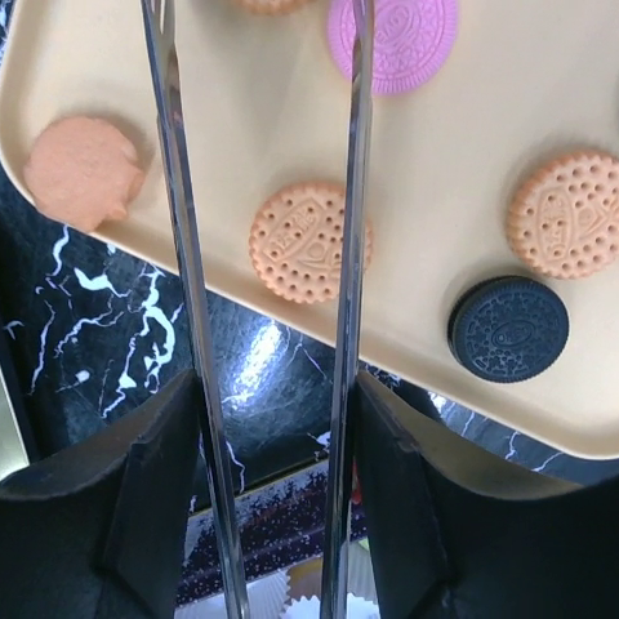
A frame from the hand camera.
Question: Set the gripper width for the black cookie at (508,329): how wide is it, in inches?
Answer: 1.9

Question: Determine the distance from the orange cookie at (574,216) to the tray at (530,87). (Unit: inches)
Answer: 2.0

Question: How far does the camera sit from the orange cookie at (574,216), in inches?
Answer: 7.3

